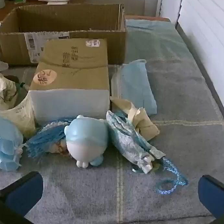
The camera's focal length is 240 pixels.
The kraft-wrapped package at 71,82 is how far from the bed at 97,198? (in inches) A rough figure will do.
My estimate is 5 in.
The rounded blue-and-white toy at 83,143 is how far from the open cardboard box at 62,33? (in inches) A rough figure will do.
My estimate is 8 in.
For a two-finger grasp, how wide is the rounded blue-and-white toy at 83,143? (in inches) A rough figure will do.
That'd be about 2 in.
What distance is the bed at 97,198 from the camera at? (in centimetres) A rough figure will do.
Maybe 24 cm.
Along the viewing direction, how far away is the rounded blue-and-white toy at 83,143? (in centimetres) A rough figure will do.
It's about 25 cm away.
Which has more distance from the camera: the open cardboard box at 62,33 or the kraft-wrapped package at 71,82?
It's the open cardboard box.
